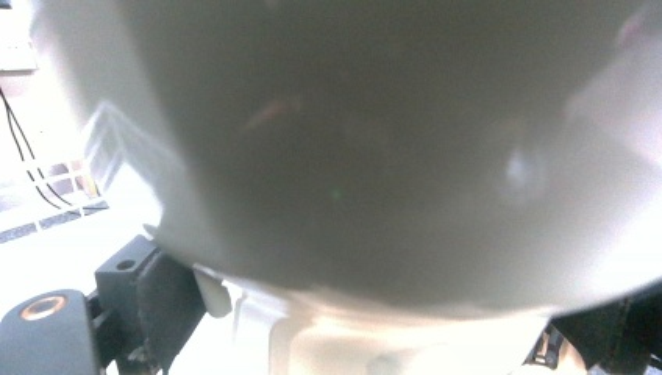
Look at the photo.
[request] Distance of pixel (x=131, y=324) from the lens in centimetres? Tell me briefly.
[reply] 6.7 centimeters, roughly.
